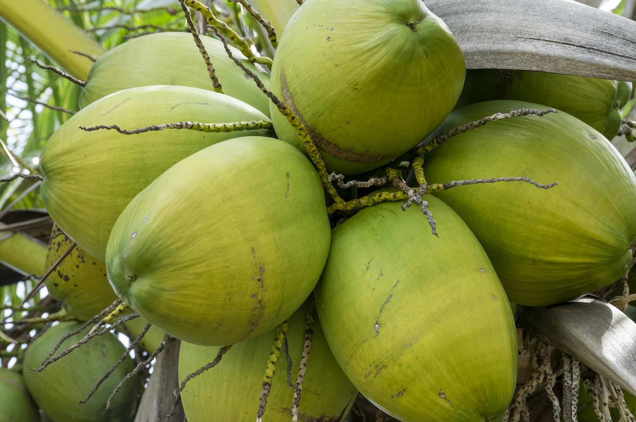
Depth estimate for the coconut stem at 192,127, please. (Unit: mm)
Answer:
667 millimeters.
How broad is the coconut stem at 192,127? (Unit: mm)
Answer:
7 millimeters.
